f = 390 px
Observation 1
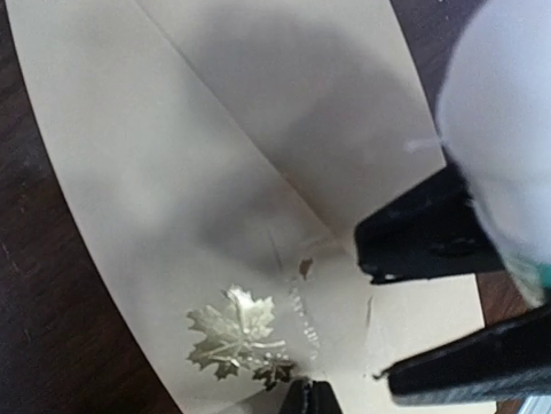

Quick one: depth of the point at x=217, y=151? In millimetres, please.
88
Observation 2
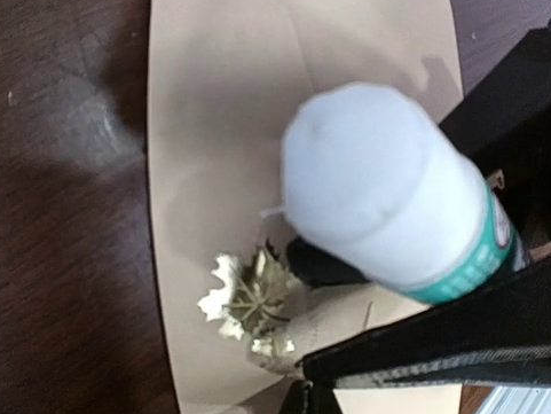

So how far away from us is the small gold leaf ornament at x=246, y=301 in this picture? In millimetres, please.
89
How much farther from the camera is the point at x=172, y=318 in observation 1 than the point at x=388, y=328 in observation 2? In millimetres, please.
23
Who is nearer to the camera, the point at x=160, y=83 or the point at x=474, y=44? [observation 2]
point at x=160, y=83
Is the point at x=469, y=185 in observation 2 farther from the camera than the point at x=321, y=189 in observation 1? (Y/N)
N
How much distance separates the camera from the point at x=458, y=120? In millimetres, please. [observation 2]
68
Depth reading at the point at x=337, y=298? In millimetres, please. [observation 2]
102
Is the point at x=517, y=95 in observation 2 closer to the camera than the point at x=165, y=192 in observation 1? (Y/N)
Y
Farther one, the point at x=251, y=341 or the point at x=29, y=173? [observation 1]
point at x=251, y=341
